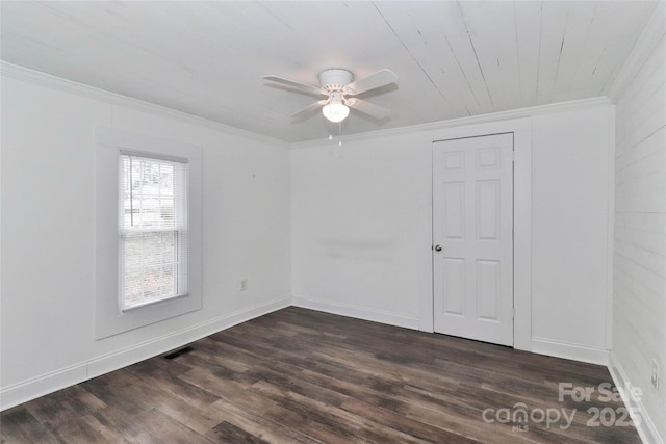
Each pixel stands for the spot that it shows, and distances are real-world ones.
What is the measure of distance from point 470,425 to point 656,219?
5.25ft

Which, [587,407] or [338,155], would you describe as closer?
[587,407]

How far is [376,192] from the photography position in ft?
13.0

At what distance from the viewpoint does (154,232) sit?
119 inches

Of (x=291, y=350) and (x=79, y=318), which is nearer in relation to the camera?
(x=79, y=318)

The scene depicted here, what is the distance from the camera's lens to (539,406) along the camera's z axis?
222 centimetres

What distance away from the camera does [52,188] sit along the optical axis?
7.84 ft

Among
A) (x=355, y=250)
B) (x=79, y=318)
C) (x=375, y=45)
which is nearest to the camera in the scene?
(x=375, y=45)

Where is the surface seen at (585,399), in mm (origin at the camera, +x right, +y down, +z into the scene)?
(1783, 1257, 2281)

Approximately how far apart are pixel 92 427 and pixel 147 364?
848mm

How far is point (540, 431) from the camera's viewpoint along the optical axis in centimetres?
197

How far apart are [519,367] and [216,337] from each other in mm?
2921

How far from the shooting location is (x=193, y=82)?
246 cm

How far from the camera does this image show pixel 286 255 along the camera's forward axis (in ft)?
15.1

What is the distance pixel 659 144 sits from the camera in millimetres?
1765

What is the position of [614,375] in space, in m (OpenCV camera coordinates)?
(2.22, 1.22, 2.55)

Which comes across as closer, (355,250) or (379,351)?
(379,351)

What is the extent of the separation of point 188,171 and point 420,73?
93.2 inches

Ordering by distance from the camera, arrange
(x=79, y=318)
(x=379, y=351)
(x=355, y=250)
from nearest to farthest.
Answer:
(x=79, y=318) → (x=379, y=351) → (x=355, y=250)

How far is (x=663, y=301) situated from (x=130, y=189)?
3732 mm

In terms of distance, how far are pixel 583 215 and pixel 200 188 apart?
3661mm

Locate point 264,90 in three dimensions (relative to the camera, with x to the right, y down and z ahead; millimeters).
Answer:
(-548, -1053, 2594)

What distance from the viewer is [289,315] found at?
4188 millimetres
